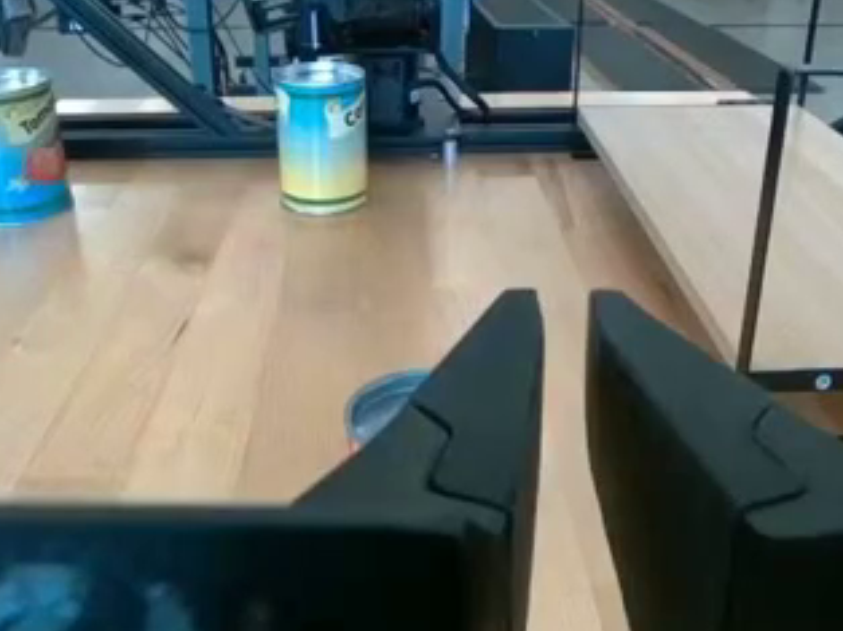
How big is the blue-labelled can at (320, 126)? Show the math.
Actual span ≈ 11.1 cm
Opposite edges: (318, 63), (325, 213)
Span in pixels = sqrt((325 - 318)^2 + (213 - 63)^2) = 150 px
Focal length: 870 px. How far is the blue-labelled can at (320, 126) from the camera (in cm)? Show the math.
Distance from the camera = focal length * actual span / span in pixels = 870 * 11.1 / 150 = 64.4 cm
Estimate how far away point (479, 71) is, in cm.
264.6
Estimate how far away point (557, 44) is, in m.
2.650
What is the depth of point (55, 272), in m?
0.551
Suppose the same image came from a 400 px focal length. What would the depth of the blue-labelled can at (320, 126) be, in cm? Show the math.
Distance from the camera = focal length * actual span / span in pixels = 400 * 11.1 / 150 = 29.6 cm
